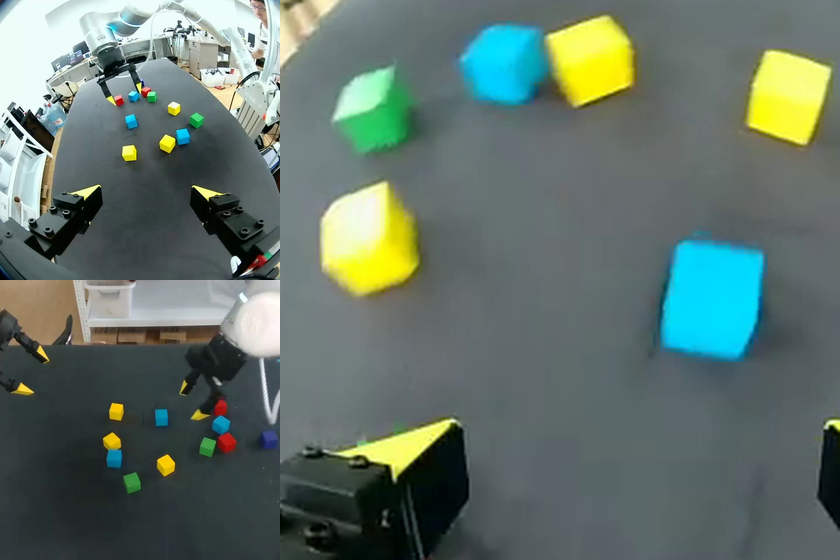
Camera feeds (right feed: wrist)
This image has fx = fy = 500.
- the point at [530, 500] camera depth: 168 millimeters
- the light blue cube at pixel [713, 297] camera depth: 157 millimeters
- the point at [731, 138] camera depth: 220 millimeters
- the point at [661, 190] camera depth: 214 millimeters
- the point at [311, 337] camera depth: 215 millimeters
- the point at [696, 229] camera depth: 202 millimeters
